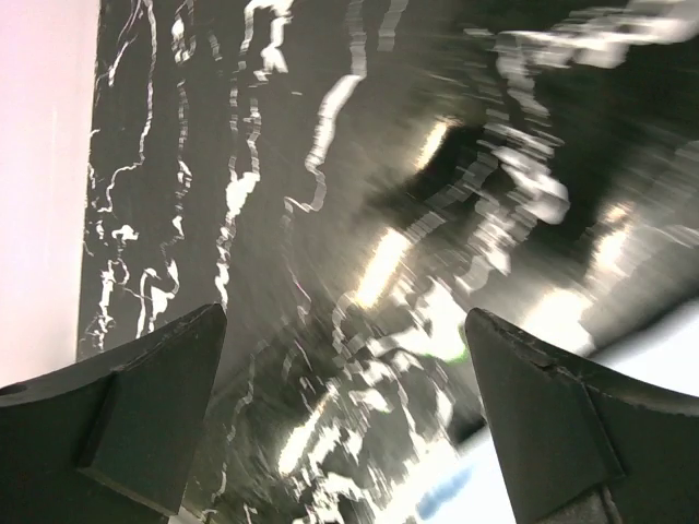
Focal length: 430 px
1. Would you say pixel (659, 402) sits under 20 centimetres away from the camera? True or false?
True.
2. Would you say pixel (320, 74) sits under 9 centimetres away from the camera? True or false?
False.
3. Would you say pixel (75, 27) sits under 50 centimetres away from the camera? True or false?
True.
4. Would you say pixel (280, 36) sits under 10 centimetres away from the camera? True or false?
False.
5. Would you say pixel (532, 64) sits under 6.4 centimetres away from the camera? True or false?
False.
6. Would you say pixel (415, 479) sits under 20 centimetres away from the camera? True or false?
False.
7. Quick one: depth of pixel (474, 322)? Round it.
Looks like 15 centimetres.
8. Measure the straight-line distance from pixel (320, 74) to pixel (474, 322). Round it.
It comes to 13 centimetres.
